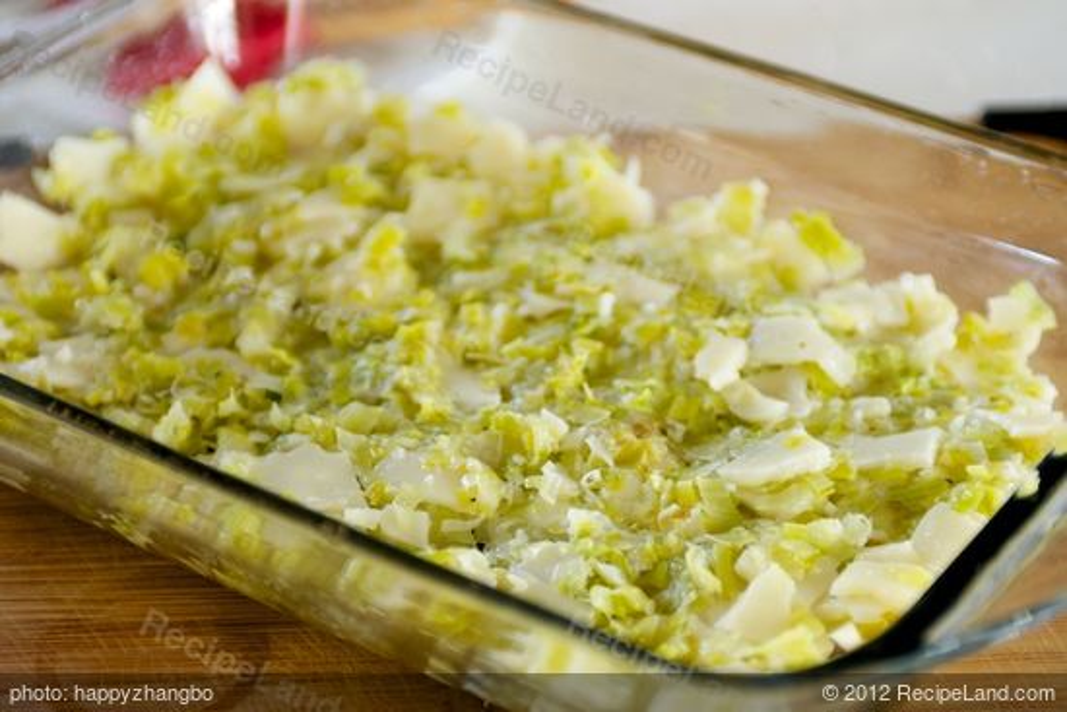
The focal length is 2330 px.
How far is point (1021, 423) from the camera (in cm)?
53.4
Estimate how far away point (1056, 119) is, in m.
0.692
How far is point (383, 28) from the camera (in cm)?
65.3
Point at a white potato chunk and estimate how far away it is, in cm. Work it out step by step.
Location: (778, 460)
Opposite edges: (718, 472), (829, 449)
Span in the image = sqrt((829 - 718)^2 + (472 - 449)^2) = 113 px
Real span ≈ 2.5 cm
Distance from the camera = focal length * real span / span in the image = 2330 * 2.5 / 113 = 51.5 cm
